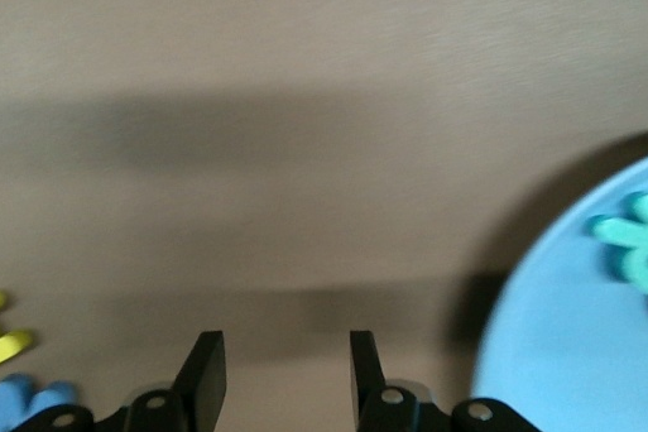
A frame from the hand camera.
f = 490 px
Is the blue plate seen at x=542, y=377 rightward of where the gripper currently is? Answer in JSON.
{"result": true}
